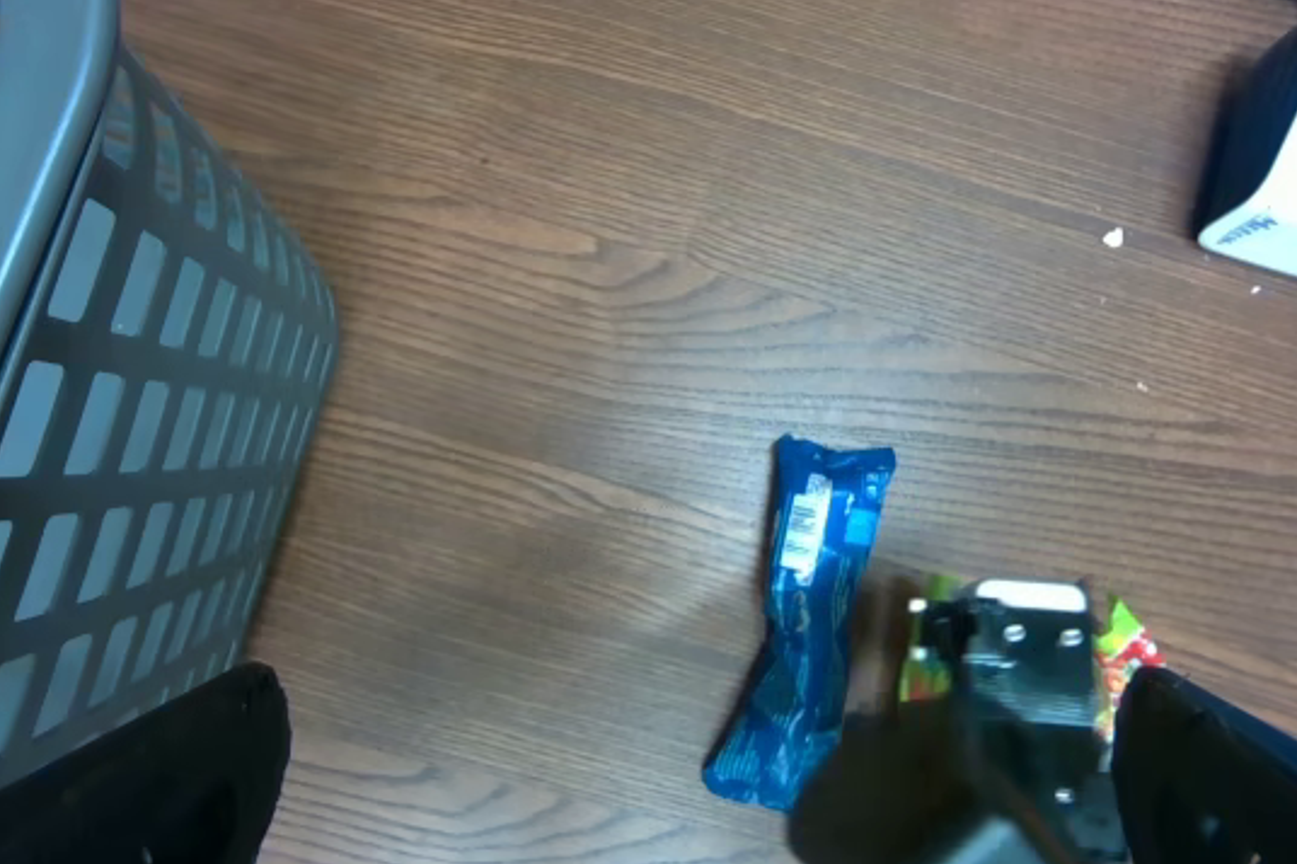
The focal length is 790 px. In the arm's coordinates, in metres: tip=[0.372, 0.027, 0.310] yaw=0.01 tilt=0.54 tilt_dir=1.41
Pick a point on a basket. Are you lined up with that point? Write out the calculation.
Basket: at (124, 318)
Where the gripper would land: (625, 540)
Offset right in the image: about -0.135 m
Offset up in the image: about 0.068 m
Image right, in the arm's axes = (cos(yaw), sin(yaw)) = (cos(0.01), sin(0.01)) = (1.000, 0.010)
Image up, in the arm's axes = (-sin(yaw), cos(yaw)) = (-0.010, 1.000)
Move = offset right * image right + offset up * image up = -0.135 * (1.000, 0.010) + 0.068 * (-0.010, 1.000) = (-0.136, 0.067) m
Target = tip + move = (0.372, 0.027) + (-0.136, 0.067) = (0.236, 0.094) m
Length of the move = sqrt((-0.136)^2 + 0.067^2) = 0.152 m
Lined up (within 0.02 m)? 0.152 >= 0.02, so no
